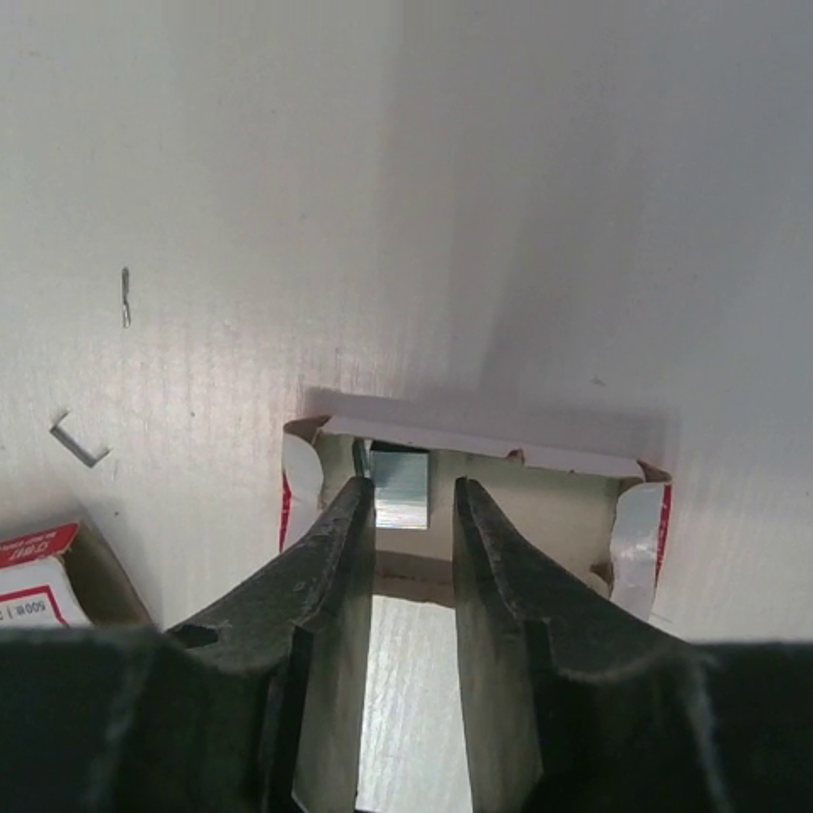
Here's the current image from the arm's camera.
Q: Determine whether the cardboard staple-box tray near <43, 580> is within 15 centimeters of the end-effector fingertips.
A: yes
